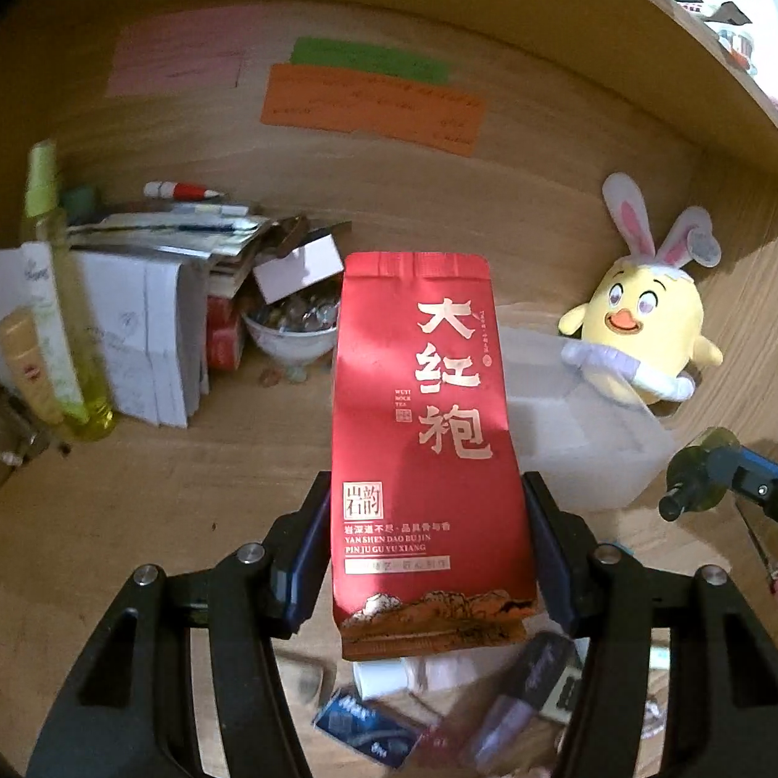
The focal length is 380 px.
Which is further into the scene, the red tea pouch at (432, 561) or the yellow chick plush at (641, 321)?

the yellow chick plush

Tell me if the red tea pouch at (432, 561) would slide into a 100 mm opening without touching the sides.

yes

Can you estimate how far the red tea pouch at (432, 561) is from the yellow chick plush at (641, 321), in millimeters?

376 mm

